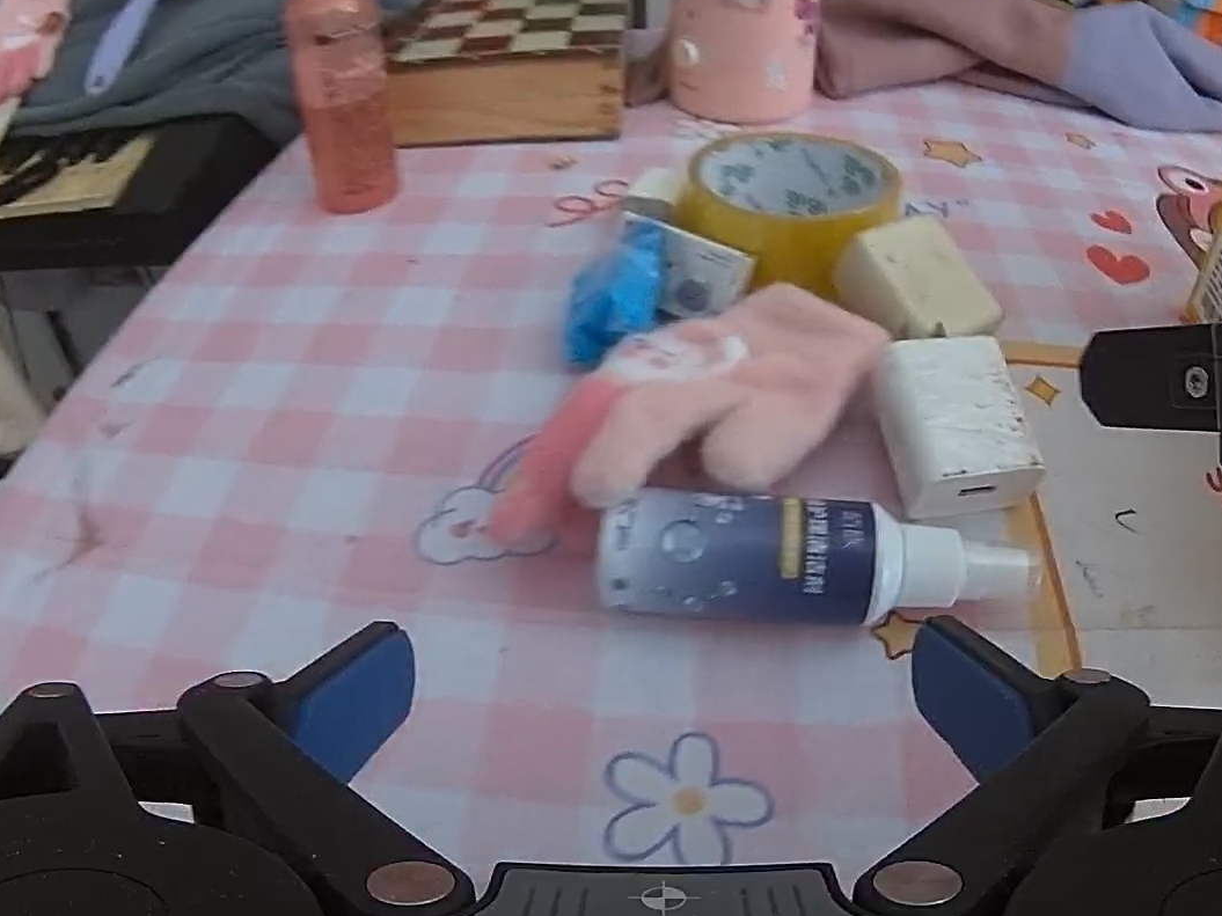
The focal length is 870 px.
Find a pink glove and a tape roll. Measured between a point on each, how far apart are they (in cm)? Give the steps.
Pink glove: at (12, 48), depth ≈ 47.3 cm
Tape roll: at (752, 174), depth ≈ 37.8 cm
Gap in the image plane ≈ 56.7 cm
Depth gap = 47.3 − 37.8 = 9.5 cm
Straight-line distance = √(gap in the image plane² + depth gap²) = √(56.7² + 9.5²) = 57.5 cm
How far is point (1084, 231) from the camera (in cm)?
40.3
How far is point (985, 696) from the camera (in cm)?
11.0
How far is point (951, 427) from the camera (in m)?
0.250
